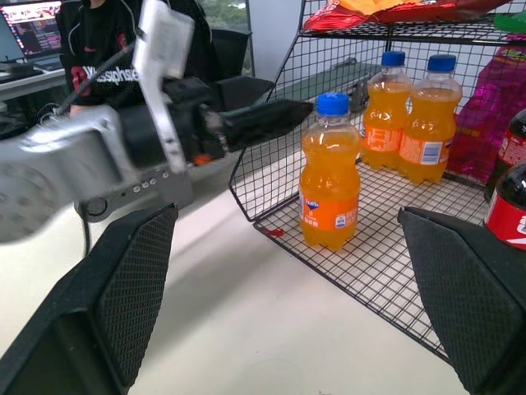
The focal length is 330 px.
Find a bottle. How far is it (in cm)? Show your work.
Pixel: (329, 180)
Opposite edges: (328, 247), (331, 93)
Size in the image = √((331 - 328)² + (247 - 93)²) = 154 px
Actual size ≈ 15.6 cm
Distance = focal length · actual size / size in the image = 330 · 15.6 / 154 = 33.4 cm
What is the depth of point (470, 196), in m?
0.411
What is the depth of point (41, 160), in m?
0.192
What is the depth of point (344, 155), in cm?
29.5
